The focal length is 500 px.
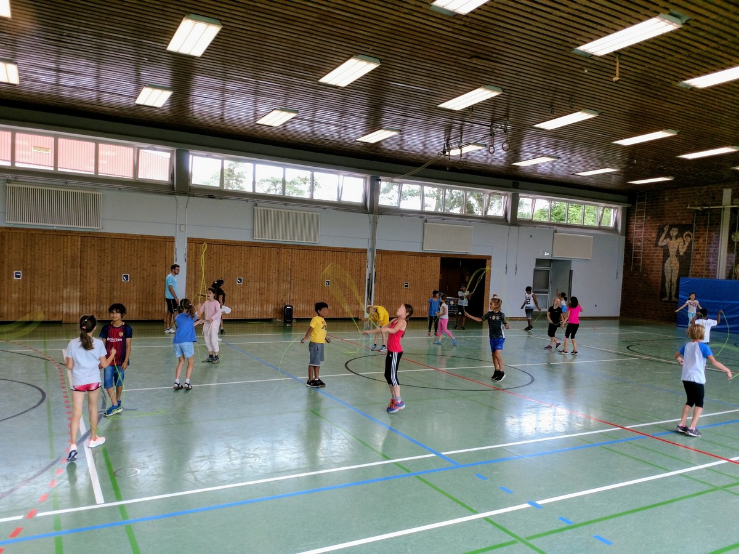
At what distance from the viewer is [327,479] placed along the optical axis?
5.64 metres

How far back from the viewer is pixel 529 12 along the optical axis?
8.88 m

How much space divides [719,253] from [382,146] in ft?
61.2

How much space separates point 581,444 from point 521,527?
119 inches

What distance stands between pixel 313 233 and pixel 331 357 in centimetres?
928

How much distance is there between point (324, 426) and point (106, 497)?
315 centimetres

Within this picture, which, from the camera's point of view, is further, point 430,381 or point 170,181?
point 170,181

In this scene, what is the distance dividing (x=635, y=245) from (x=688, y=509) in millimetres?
27944

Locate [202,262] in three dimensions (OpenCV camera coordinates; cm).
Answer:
(-639, -56, 1934)

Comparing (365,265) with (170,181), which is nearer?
(170,181)

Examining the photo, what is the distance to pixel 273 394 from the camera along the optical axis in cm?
917

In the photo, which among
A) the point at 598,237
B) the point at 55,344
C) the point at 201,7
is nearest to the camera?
the point at 201,7

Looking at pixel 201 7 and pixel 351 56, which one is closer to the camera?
pixel 201 7

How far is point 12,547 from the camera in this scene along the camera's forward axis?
4023mm

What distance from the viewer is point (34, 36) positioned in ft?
34.3

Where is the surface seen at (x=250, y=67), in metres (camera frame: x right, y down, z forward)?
(-2.80, -4.96, 11.91)

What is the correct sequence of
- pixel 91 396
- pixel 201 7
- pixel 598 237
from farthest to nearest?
1. pixel 598 237
2. pixel 201 7
3. pixel 91 396

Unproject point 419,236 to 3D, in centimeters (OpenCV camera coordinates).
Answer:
(240, -196, 2406)

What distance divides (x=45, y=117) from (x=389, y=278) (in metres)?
14.5

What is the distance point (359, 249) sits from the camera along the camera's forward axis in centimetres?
2253

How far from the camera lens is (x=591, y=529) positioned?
4777 mm

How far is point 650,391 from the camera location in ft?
35.8

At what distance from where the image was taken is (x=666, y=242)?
28094mm
